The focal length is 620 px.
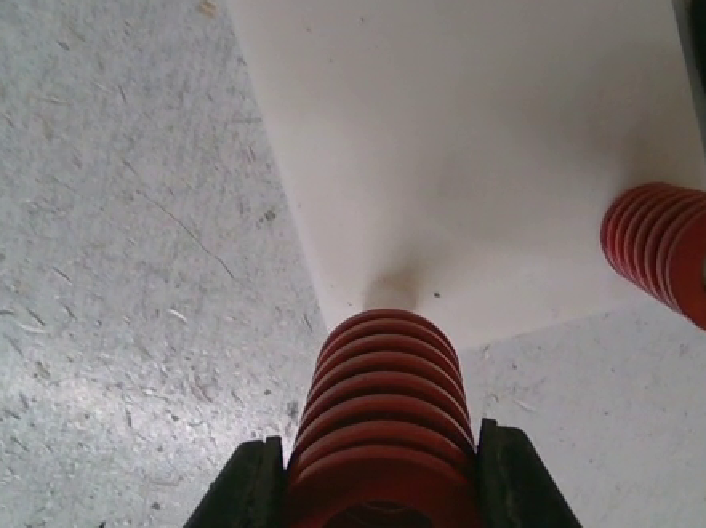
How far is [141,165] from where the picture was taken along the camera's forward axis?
20.0 centimetres

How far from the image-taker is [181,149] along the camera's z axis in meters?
0.198

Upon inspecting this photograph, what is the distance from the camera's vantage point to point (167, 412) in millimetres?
215

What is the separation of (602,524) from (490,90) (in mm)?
150

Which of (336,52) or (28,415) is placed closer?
(336,52)

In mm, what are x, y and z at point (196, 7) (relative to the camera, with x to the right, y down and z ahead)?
(-48, -79, 190)

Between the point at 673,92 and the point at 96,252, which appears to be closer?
the point at 673,92

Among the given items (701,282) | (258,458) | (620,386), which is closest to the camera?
(258,458)

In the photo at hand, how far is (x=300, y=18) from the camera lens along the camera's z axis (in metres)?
0.181

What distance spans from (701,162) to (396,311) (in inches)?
4.37

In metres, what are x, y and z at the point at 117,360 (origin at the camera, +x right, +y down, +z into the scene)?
(-0.080, 0.033, 0.213)

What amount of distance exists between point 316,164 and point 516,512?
136 mm

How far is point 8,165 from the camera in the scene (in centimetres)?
20.3

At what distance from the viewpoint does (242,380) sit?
0.693 feet

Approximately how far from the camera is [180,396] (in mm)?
214

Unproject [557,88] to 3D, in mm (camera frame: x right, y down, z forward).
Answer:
(59, -51, 178)

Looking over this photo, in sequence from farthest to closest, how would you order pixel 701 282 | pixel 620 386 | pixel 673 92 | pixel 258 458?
pixel 620 386 → pixel 673 92 → pixel 701 282 → pixel 258 458

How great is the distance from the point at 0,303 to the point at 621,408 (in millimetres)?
211

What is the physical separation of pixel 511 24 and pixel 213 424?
6.30 inches

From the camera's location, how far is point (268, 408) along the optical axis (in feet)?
0.697

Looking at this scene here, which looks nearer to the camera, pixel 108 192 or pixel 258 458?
pixel 258 458

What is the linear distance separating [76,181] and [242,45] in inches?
2.80

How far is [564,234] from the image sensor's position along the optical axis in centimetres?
18.5
